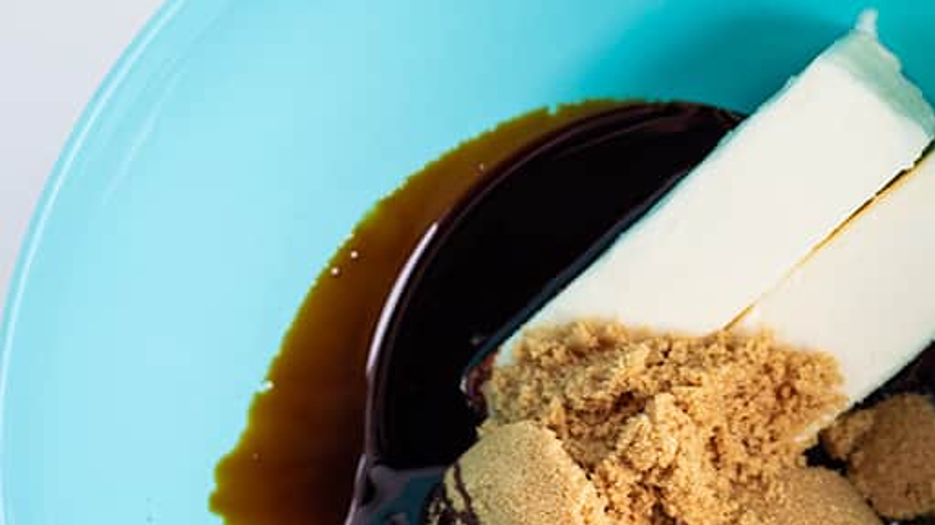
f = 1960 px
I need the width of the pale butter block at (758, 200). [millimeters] The pale butter block at (758, 200): about 30 mm.
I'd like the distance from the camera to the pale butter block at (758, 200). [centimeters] That's 43.5 cm.
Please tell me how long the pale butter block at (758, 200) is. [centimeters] About 10.9 cm, I think.
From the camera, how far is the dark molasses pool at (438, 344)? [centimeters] Close to 47.4 cm.
